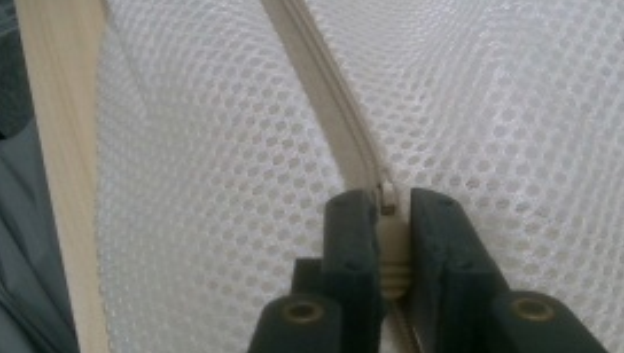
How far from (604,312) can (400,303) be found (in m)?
0.04

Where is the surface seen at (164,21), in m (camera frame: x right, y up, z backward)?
(-0.039, 0.041, -0.136)

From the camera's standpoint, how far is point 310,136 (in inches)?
4.59

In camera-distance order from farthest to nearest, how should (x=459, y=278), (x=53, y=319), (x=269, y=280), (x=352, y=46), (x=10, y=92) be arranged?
1. (x=10, y=92)
2. (x=53, y=319)
3. (x=352, y=46)
4. (x=269, y=280)
5. (x=459, y=278)

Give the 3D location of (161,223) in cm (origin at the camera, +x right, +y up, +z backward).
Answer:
(-3.9, -1.2, -13.2)

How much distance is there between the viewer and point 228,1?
144mm

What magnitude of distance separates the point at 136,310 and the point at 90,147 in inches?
4.23

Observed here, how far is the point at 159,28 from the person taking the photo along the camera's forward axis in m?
0.14

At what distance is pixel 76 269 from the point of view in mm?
185

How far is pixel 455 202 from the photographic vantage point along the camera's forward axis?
0.307ft

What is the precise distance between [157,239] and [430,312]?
0.256ft

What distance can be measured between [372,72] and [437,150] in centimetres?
4.6

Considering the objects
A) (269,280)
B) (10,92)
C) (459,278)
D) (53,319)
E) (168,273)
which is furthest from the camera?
(10,92)

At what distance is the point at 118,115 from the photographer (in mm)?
158

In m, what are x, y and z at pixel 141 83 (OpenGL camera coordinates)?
(-0.049, 0.027, -0.148)

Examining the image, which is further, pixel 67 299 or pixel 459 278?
pixel 67 299

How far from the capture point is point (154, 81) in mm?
141

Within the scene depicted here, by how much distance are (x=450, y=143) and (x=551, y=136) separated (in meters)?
0.03

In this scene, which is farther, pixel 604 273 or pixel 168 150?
pixel 168 150

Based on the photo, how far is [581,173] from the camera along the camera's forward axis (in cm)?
11.5

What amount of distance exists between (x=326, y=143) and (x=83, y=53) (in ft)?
0.53

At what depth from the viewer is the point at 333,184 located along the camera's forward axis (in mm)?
108

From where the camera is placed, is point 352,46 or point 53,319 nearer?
point 352,46
